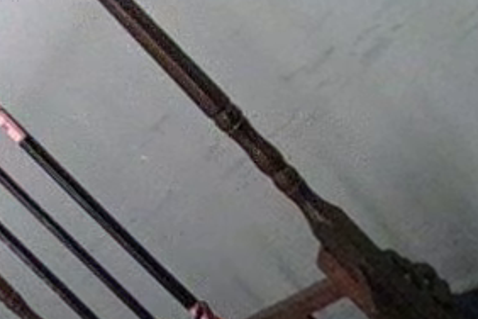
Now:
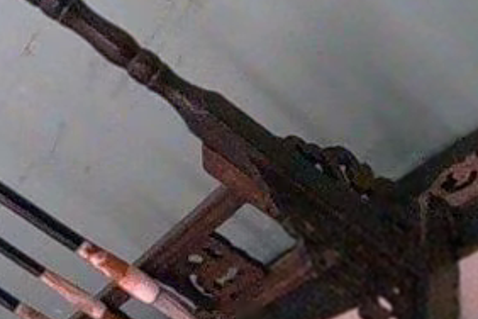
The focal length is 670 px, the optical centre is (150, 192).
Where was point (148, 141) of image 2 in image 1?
[244, 220]
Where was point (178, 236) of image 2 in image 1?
[279, 313]
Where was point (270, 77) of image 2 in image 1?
[365, 187]
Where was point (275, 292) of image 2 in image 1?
out of view
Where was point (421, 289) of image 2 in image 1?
out of view
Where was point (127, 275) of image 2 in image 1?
out of view
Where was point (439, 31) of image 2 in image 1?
out of view
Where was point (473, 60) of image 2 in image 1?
out of view
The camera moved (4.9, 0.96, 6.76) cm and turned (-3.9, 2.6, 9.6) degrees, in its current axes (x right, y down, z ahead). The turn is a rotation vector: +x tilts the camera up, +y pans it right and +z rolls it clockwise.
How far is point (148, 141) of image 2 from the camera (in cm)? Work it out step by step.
Match in image 1: (244, 220)
Lens distortion: small
With the camera's turn undone = (244, 220) rotated by (3.9, -2.6, -9.6) degrees = (213, 161)
Disparity in x = 213 - 148 = 65 px
Pixels from centre = 213 - 150 = 63 px
Depth = (focal length · move right - pixels from centre · move ahead) / disparity = (670 · 4.9 - 63 · 6.76) / 65 = (3283 - 425.88) / 65 = 2857.12 / 65 = 44.0 cm
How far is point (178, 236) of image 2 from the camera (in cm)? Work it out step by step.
Match in image 1: (279, 313)
Lens distortion: small
With the camera's turn undone = (279, 313) rotated by (3.9, -2.6, -9.6) degrees = (261, 246)
Disparity in x = 261 - 178 = 83 px
Pixels from centre = 261 - 150 = 111 px
Depth = (focal length · move right - pixels from centre · move ahead) / disparity = (670 · 4.9 - 111 · 6.76) / 83 = (3283 - 750.36) / 83 = 2532.64 / 83 = 30.5 cm
